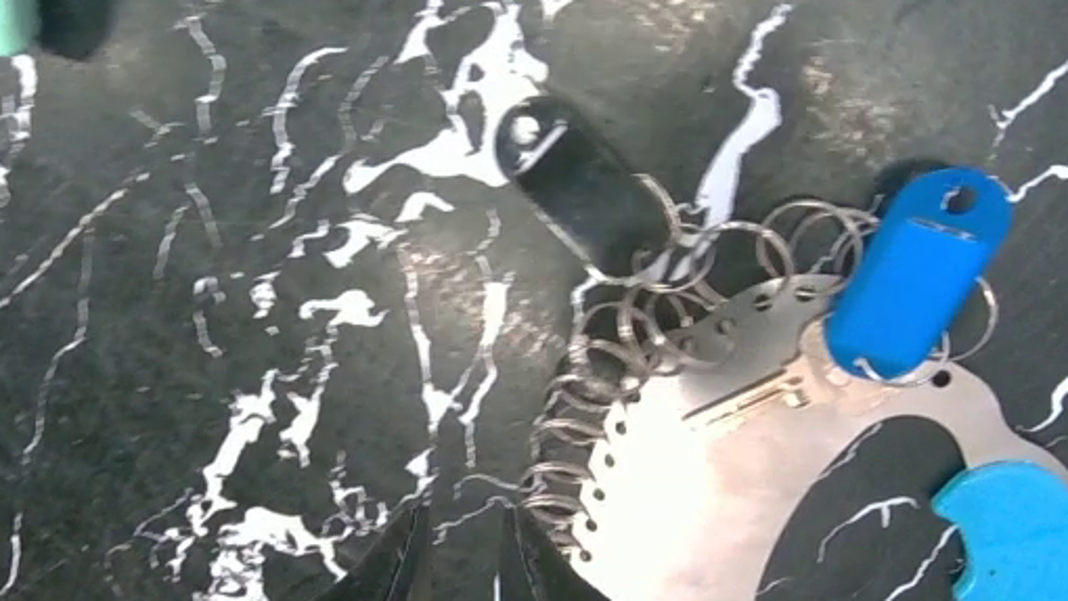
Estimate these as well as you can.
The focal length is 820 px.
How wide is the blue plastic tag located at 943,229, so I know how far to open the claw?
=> 22 millimeters
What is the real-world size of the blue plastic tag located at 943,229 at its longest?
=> 48 millimeters
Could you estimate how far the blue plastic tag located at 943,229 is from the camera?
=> 162 millimeters
